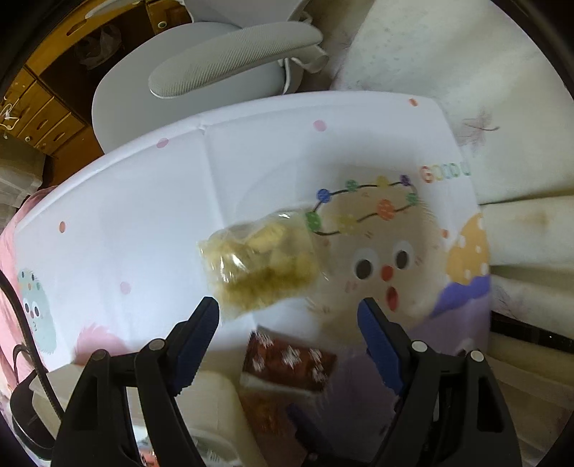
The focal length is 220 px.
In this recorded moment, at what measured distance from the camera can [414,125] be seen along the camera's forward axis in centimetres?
20.7

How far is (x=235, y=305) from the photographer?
148mm

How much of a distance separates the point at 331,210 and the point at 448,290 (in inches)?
6.89

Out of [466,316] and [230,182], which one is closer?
[230,182]

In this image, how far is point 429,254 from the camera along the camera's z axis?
20.1 centimetres

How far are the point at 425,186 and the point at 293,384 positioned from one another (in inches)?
9.17

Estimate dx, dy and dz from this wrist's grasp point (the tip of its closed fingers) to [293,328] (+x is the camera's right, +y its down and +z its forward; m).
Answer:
(0.006, 0.036, 0.046)

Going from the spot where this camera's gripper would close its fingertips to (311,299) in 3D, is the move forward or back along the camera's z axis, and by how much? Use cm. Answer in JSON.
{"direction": "forward", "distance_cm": 4.9}

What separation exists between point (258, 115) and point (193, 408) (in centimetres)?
23.8

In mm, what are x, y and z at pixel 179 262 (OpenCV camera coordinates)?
(-86, 15, 165)

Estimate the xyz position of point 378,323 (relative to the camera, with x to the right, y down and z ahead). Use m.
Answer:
(0.040, 0.035, 0.087)

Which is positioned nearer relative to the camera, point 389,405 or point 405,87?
point 389,405

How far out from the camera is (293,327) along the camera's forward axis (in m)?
0.176

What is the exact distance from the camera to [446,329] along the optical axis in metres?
0.204

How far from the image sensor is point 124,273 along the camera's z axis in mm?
156

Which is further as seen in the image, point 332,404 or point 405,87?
point 405,87

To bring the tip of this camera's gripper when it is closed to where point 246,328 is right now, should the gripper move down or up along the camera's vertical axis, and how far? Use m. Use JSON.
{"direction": "down", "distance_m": 0.035}

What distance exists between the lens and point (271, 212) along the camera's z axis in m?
0.177

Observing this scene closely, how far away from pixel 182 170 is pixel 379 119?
0.206 m

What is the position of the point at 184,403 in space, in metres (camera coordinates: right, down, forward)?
(-0.067, 0.105, 0.106)

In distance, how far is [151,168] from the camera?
162 millimetres

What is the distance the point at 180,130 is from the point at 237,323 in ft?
0.586

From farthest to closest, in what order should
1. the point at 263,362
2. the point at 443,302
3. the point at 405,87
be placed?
the point at 405,87, the point at 443,302, the point at 263,362

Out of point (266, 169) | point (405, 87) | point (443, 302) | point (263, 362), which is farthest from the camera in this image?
point (405, 87)

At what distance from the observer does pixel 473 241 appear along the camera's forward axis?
0.707 feet

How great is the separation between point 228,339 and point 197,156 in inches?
6.18

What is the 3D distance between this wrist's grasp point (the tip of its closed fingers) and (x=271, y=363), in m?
0.064
